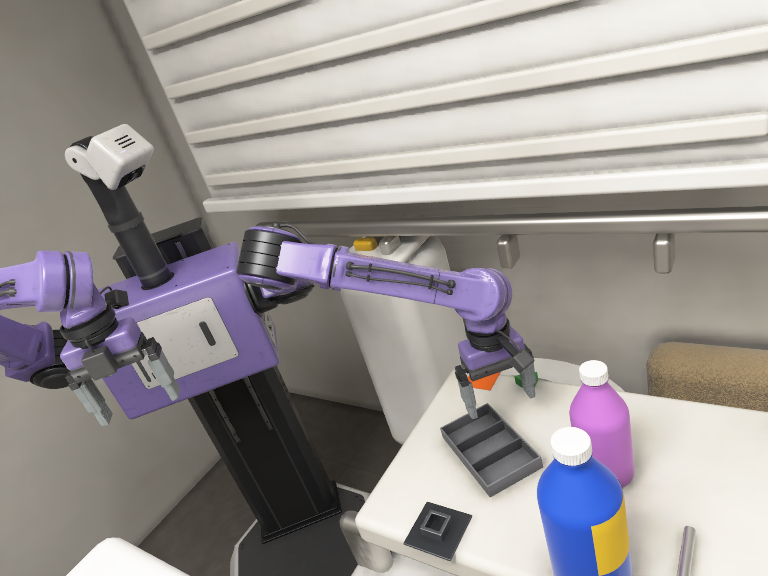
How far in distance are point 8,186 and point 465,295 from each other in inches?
61.68

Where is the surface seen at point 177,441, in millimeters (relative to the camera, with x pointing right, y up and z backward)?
(-823, -612, -2221)

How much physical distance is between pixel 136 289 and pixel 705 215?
42.11 inches

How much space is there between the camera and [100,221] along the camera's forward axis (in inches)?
75.86

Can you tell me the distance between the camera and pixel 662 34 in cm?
86.6

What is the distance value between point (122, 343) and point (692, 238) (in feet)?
4.087

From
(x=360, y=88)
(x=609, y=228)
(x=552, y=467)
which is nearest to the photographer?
(x=552, y=467)

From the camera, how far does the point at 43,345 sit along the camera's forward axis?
105.6cm

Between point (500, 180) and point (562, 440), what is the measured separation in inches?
25.07

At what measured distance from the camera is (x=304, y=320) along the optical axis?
2305 mm

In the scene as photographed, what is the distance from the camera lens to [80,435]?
1903 millimetres

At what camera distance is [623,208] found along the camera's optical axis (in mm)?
1373

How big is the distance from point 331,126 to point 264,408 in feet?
2.396

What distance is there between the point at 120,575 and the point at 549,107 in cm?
102.8

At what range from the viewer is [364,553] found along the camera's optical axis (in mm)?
1014

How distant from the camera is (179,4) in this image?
1.322 meters

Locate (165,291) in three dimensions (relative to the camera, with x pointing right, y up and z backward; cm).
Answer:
(-42.2, -0.7, -107.5)

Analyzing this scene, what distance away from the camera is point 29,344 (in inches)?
40.56

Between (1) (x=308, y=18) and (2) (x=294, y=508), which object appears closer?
(1) (x=308, y=18)

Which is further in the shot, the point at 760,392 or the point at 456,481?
the point at 760,392

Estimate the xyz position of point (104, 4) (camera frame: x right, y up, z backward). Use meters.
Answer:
(-0.955, 0.969, -1.905)

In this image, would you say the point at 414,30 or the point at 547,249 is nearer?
the point at 414,30

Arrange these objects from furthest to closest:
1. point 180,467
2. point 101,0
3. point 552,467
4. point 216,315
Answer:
point 180,467 → point 101,0 → point 216,315 → point 552,467
